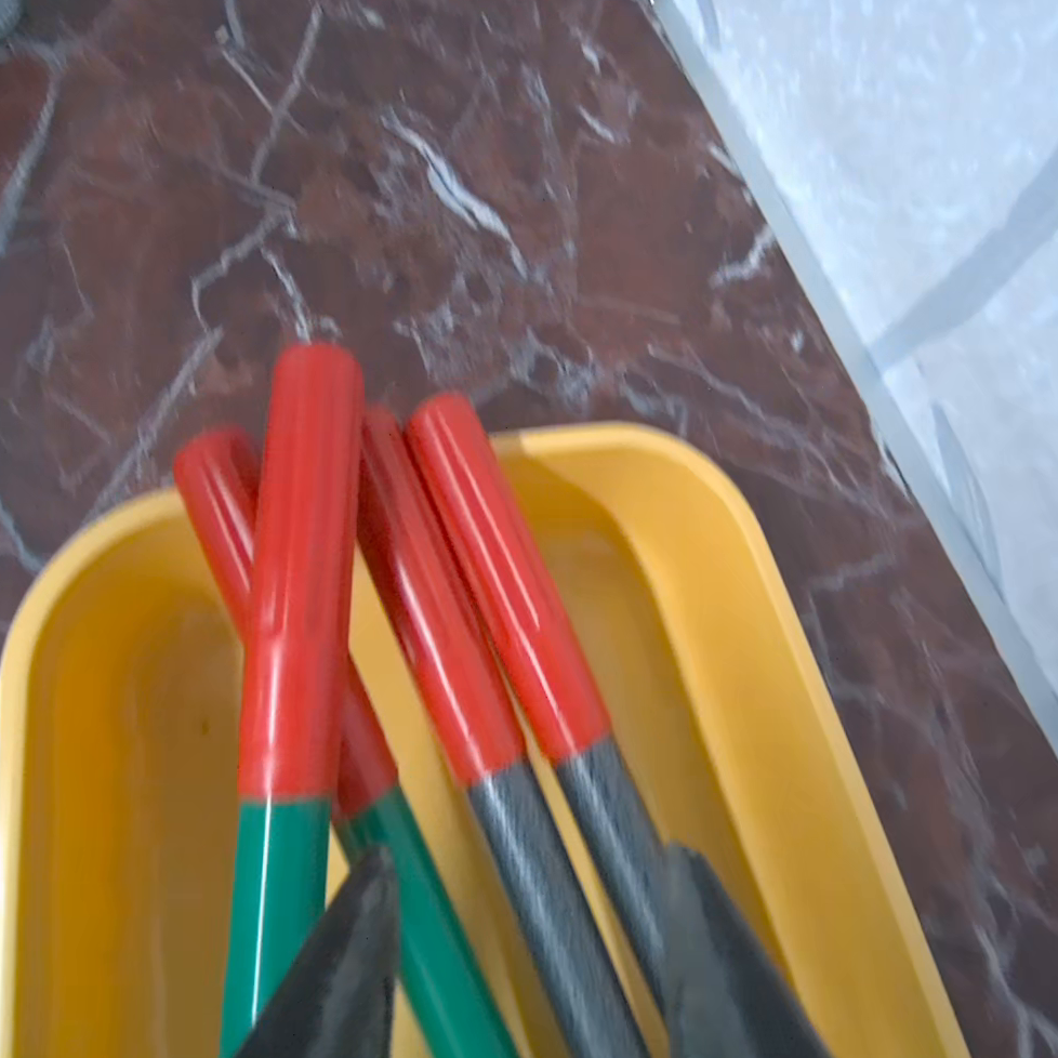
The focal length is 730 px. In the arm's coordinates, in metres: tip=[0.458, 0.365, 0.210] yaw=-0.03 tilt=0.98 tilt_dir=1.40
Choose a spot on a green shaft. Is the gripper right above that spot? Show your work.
Green shaft: pixel (444, 982)
Where the gripper would land: (433, 883)
Offset right in the image ≈ 0.005 m
Offset up in the image ≈ -0.022 m
Image right, in the arm's axes = (cos(yaw), sin(yaw)) = (cos(-0.03), sin(-0.03)) = (1.000, -0.030)
Image up, in the arm's axes = (-sin(yaw), cos(yaw)) = (0.030, 1.000)
Move = offset right × image right + offset up × image up = 0.005 × (1.000, -0.030) + (-0.022) × (0.030, 1.000) = (0.004, -0.022) m
New position = tip + move = (0.458, 0.365) + (0.004, -0.022) = (0.462, 0.343) m
Length of the move = √(0.004² + (-0.022)²) = 0.022 m
Lined up (within 0.02 m)? 0.022 ≥ 0.02, so no
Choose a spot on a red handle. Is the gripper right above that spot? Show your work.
Red handle: pixel (451, 446)
Where the gripper would land: (433, 883)
Offset right in the image ≈ -0.005 m (measured parallel to the ground, though from here the point appears right of the landing spot)
Offset up in the image ≈ 0.115 m
Image right, in the arm's axes = (cos(yaw), sin(yaw)) = (cos(-0.03), sin(-0.03)) = (1.000, -0.030)
Image up, in the arm's axes = (-sin(yaw), cos(yaw)) = (0.030, 1.000)
Move = offset right × image right + offset up × image up = -0.005 × (1.000, -0.030) + 0.115 × (0.030, 1.000) = (-0.002, 0.115) m
New position = tip + move = (0.458, 0.365) + (-0.002, 0.115) = (0.456, 0.480) m
Length of the move = √((-0.002)² + 0.115²) = 0.115 m
Lined up (within 0.02 m)? 0.115 ≥ 0.02, so no
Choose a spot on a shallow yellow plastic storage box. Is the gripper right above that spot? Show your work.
Shallow yellow plastic storage box: pixel (119, 666)
Where the gripper would land: (433, 883)
Offset right in the image ≈ -0.110 m
Offset up in the image ≈ 0.062 m
Image right, in the arm's axes = (cos(yaw), sin(yaw)) = (cos(-0.03), sin(-0.03)) = (1.000, -0.030)
Image up, in the arm's axes = (-sin(yaw), cos(yaw)) = (0.030, 1.000)
Move = offset right × image right + offset up × image up = -0.110 × (1.000, -0.030) + 0.062 × (0.030, 1.000) = (-0.108, 0.065) m
New position = tip + move = (0.458, 0.365) + (-0.108, 0.065) = (0.350, 0.430) m
Length of the move = √((-0.108)² + 0.065²) = 0.126 m
Lined up (within 0.02 m)? 0.126 ≥ 0.02, so no
